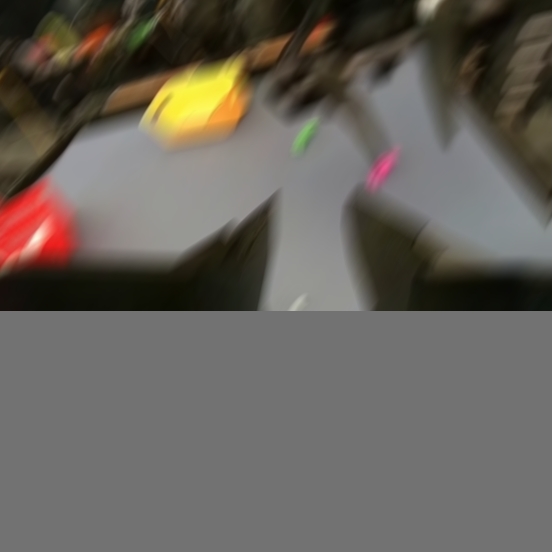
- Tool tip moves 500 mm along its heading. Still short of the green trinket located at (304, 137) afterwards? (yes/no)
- No.
